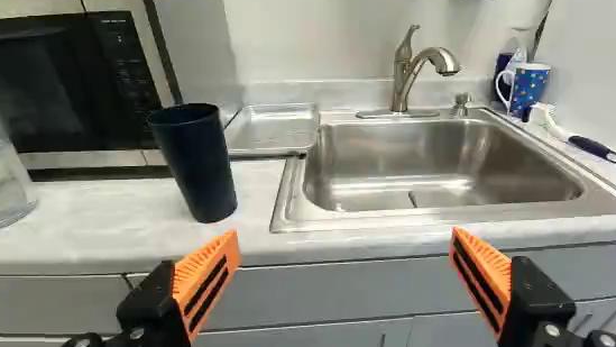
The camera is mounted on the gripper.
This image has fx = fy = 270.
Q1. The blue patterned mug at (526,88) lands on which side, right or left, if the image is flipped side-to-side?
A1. Left

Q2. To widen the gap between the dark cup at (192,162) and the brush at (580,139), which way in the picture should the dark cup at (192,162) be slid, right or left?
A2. Left

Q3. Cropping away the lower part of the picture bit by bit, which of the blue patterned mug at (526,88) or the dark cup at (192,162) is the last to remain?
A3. The blue patterned mug

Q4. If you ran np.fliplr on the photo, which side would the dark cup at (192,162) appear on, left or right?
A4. Right

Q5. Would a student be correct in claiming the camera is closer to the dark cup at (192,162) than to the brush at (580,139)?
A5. Yes

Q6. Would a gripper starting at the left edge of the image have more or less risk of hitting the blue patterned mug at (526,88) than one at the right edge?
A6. Less

